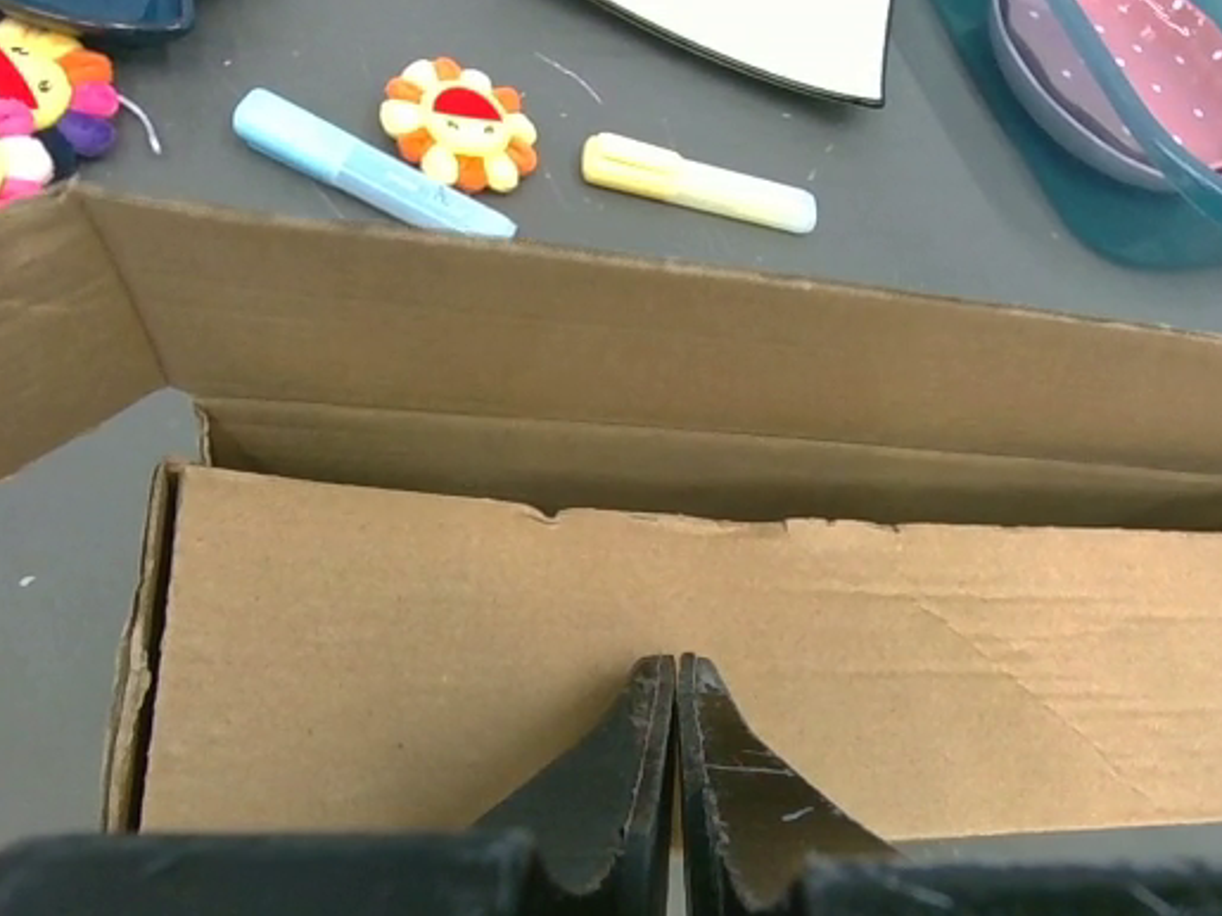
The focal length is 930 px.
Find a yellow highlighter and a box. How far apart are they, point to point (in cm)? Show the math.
Yellow highlighter: at (615, 162), depth: about 42.7 cm
Box: at (504, 471), depth: about 17.8 cm
Gap in the image plane: about 16.7 cm
Depth gap = 42.7 - 17.8 = 24.9 cm
Total distance = sqrt(gap in the image plane^2 + depth gap^2) = sqrt(16.7^2 + 24.9^2) = 30.0 cm
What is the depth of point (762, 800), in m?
0.089
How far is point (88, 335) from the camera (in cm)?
12.9
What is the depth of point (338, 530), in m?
0.142
